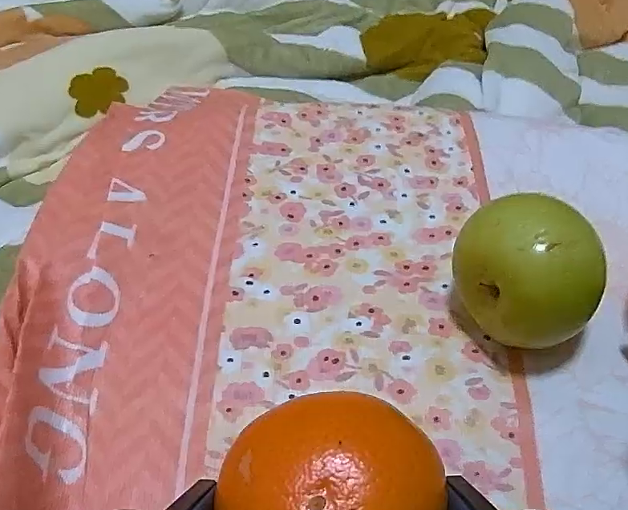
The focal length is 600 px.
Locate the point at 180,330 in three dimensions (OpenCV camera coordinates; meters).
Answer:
(-0.048, 0.026, 0.211)

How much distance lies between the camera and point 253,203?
0.837 feet

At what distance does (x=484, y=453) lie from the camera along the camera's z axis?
0.180 m

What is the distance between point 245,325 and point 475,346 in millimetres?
83

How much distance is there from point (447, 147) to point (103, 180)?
15.9cm

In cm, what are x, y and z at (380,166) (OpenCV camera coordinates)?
(3.0, -4.1, 27.1)

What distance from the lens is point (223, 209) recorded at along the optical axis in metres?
0.252

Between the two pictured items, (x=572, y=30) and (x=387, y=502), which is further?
(x=572, y=30)

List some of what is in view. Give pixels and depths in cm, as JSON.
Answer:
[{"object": "green apple", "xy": [530, 269], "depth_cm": 17.9}]

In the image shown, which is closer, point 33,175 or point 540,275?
point 540,275

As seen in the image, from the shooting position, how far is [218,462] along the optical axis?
7.03 inches

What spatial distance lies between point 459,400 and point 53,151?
537 millimetres

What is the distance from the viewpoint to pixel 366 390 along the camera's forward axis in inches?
7.70

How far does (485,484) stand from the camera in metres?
0.173

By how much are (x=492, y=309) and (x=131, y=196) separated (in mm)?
152

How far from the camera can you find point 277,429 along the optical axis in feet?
0.430

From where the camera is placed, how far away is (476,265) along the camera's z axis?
189 mm
